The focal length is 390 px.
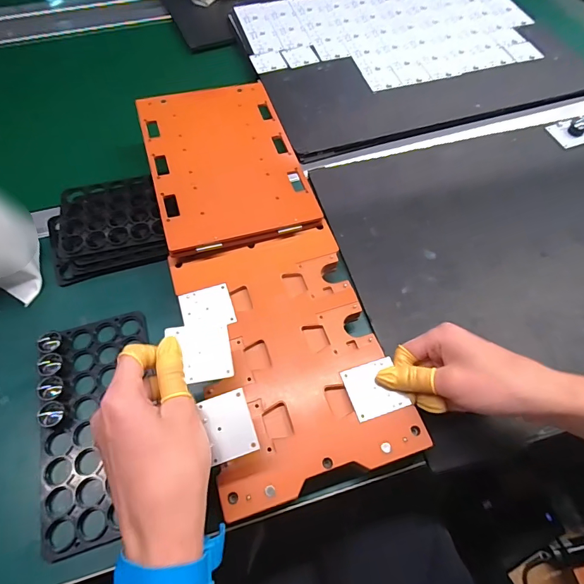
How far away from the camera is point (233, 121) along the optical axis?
473 mm

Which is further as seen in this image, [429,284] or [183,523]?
[429,284]

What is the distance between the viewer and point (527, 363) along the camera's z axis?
0.297m

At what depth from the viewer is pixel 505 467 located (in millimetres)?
769

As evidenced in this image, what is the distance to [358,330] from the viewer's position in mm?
401

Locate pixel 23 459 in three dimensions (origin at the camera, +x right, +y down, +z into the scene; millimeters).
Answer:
(-238, 148, 350)

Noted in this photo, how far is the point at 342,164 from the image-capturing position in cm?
50.5

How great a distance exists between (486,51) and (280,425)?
2.097ft

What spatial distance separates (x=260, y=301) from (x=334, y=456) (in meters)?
0.152

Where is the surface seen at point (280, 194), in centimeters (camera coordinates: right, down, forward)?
(-1.2, -10.4, 42.1)

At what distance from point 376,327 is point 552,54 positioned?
0.549 metres

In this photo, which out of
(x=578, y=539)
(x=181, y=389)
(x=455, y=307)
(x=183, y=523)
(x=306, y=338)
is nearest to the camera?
(x=183, y=523)

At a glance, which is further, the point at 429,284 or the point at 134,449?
the point at 429,284

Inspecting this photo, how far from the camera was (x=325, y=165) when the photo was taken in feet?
1.657

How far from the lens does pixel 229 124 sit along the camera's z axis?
0.469 m

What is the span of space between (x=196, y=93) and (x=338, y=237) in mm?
257

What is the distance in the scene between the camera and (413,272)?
0.431 metres

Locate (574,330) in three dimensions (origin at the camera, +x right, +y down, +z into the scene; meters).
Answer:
(0.281, 0.038, 0.392)

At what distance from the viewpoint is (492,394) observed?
284 mm

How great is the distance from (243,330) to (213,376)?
0.227ft

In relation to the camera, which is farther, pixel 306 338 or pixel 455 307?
pixel 455 307

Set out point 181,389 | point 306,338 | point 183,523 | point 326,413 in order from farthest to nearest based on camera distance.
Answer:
point 306,338 → point 326,413 → point 181,389 → point 183,523

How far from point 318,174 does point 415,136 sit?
0.154m
